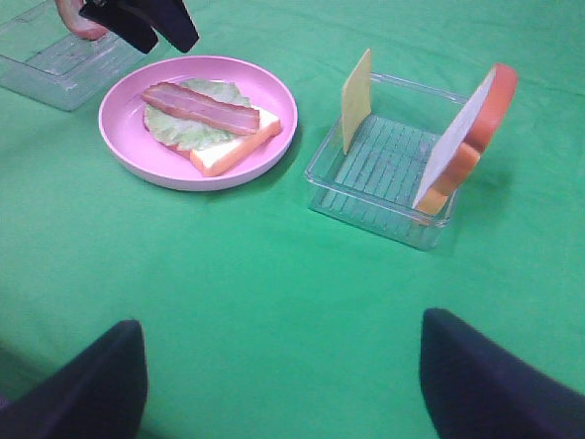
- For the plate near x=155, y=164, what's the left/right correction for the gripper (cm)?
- Left by 11.4 cm
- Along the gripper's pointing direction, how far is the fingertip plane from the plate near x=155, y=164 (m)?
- Approximately 0.387 m
